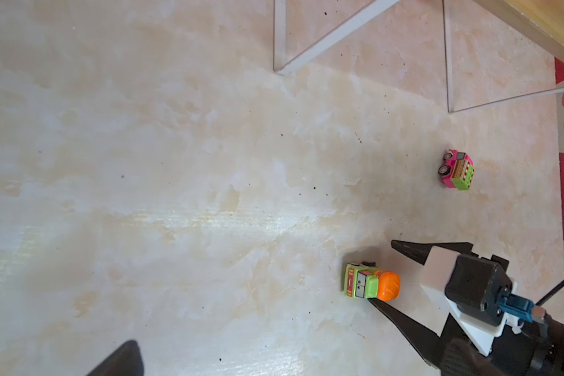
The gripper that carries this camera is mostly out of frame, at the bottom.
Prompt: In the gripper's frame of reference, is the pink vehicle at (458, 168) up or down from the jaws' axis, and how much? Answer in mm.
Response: down by 83

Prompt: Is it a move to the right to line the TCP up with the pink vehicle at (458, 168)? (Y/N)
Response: Y

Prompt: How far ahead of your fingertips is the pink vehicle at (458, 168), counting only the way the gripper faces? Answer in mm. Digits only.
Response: 298

